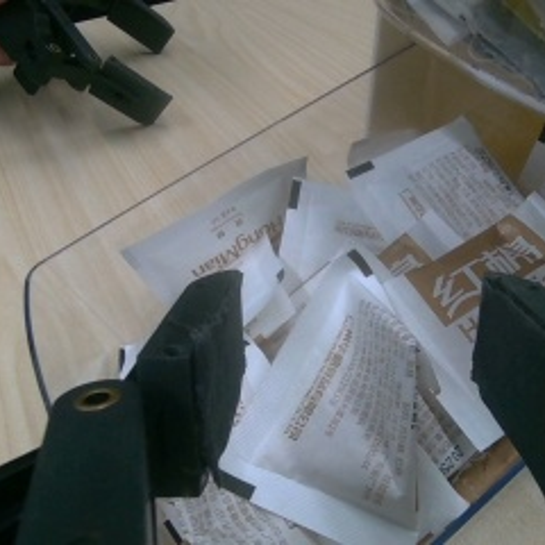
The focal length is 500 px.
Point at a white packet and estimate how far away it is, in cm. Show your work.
Location: (437, 175)
Edge pixels: (373, 220), (493, 164)
Size in pixels = sqrt((493 - 373)^2 + (220 - 164)^2) = 132 px
True size: about 4.5 cm
Depth = focal length * true size / size in pixels = 500 * 4.5 / 132 = 17.0 cm
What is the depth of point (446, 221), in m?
0.155
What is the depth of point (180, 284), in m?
0.171
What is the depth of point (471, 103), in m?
0.174
